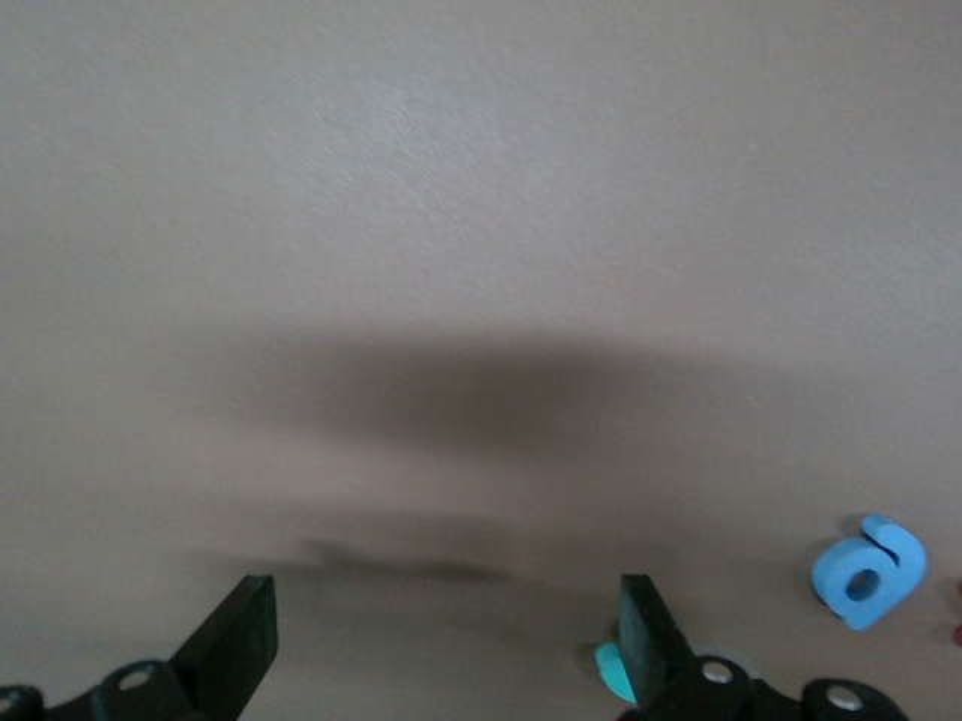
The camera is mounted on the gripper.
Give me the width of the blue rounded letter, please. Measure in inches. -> 1.3 in
